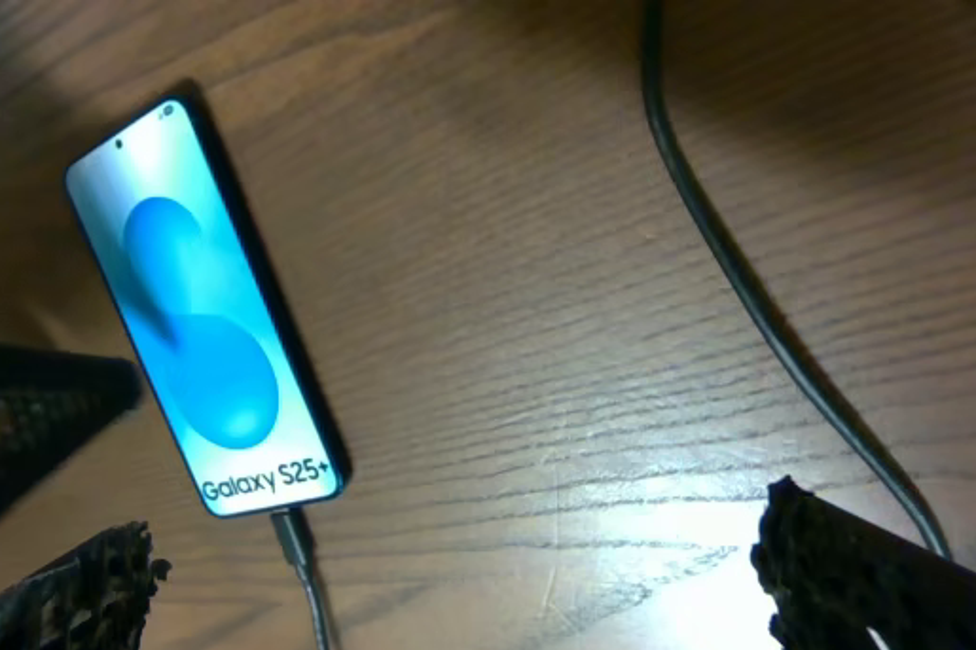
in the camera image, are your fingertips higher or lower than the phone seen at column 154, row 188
Lower.
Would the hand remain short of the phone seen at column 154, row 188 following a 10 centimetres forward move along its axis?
Yep.
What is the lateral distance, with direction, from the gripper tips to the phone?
Left: 10.2 centimetres.
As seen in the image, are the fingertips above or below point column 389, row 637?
Above.
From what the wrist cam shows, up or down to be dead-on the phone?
Up.
